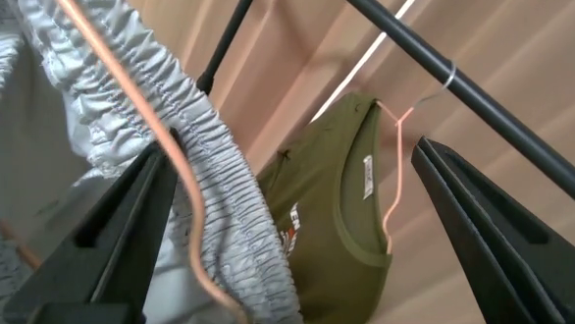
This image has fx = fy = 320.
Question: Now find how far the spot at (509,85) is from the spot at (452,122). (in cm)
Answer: 8.4 cm

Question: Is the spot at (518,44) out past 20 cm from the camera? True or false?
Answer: True

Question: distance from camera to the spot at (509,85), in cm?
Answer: 43.5 cm

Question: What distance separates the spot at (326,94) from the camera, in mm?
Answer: 610 mm

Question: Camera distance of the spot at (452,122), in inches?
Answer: 19.2 in

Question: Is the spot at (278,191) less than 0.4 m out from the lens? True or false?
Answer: False

